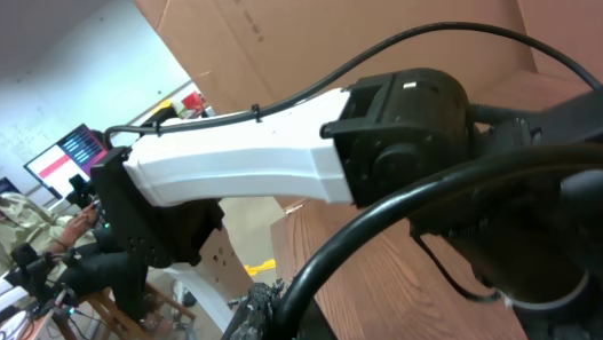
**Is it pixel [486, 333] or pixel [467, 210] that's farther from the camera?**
Pixel [486, 333]

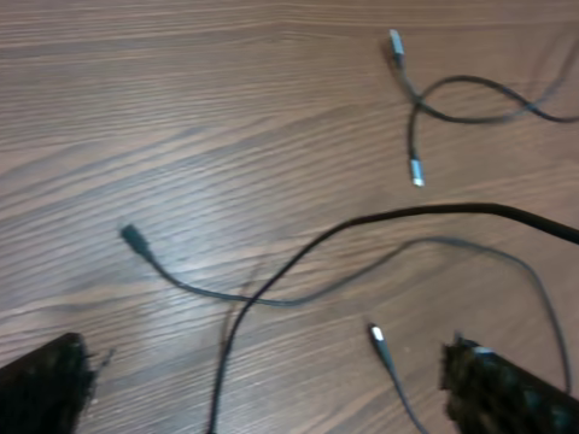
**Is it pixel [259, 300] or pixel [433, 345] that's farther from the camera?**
Pixel [433, 345]

